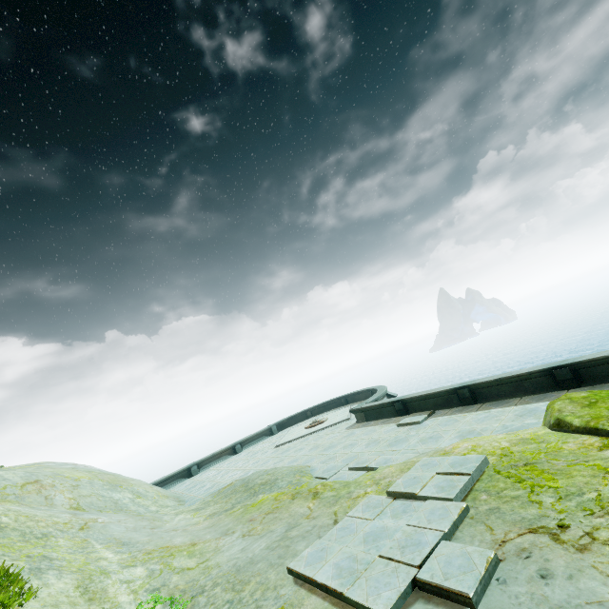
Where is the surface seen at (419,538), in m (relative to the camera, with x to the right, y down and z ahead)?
(1.81, 3.69, 4.80)

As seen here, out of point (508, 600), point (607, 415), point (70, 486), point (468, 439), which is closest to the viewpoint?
point (508, 600)

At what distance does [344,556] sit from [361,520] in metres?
1.10

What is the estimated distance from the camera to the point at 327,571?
16.0 feet

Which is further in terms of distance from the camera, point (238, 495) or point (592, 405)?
point (238, 495)

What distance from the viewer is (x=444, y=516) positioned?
510cm

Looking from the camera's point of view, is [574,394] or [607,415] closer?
[607,415]

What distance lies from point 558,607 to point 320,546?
368 centimetres

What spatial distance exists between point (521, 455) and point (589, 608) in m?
3.65

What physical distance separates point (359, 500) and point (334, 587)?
2855 millimetres

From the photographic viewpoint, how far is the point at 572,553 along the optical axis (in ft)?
12.1

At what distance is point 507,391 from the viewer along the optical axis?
12156mm

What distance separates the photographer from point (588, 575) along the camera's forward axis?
3354 mm

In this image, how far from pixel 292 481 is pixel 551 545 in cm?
845

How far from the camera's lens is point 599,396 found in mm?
7121

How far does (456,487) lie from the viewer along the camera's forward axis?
571cm

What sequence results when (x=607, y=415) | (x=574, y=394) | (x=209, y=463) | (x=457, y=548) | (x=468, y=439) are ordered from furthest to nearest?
(x=209, y=463) > (x=468, y=439) > (x=574, y=394) > (x=607, y=415) > (x=457, y=548)

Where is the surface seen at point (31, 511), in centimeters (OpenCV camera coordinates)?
(-788, 598, 880)

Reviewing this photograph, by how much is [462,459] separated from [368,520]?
8.02 ft

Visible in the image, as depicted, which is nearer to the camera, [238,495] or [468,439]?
[468,439]

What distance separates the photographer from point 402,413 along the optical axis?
52.3 ft

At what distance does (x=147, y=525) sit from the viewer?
9797 millimetres

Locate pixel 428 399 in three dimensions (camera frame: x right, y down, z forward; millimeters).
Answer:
(6009, 4581, 14734)
